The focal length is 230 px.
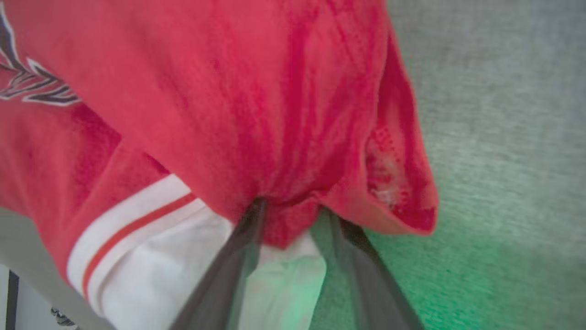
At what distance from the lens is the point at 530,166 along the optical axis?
0.063 metres

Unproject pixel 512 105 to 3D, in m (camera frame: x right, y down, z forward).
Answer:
(0.064, -0.017, 0.063)

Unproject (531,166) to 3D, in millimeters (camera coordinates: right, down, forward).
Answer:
(69, 1, 63)

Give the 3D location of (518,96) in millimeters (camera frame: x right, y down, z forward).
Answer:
(65, -19, 62)

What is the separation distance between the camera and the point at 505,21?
0.202 feet

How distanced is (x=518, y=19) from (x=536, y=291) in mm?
81

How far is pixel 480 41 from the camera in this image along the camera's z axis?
0.065 m

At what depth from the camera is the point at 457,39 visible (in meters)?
0.067

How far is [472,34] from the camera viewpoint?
0.065 meters

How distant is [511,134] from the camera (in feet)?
0.212

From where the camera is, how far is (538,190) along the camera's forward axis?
62mm

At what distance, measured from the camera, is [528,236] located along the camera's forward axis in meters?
0.065

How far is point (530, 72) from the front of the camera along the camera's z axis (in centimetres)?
6.0
